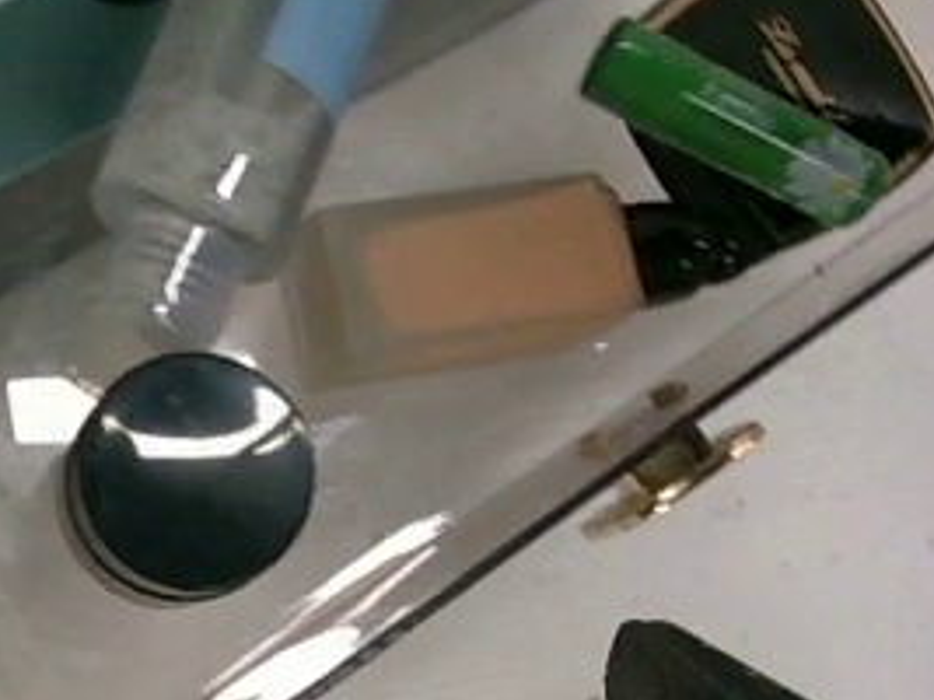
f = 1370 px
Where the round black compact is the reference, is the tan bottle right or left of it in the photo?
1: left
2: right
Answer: 2: right
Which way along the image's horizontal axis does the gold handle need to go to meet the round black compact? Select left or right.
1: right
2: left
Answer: 2: left
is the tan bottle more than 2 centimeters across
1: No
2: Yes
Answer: 2: Yes
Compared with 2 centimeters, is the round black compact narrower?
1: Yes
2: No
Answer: 2: No
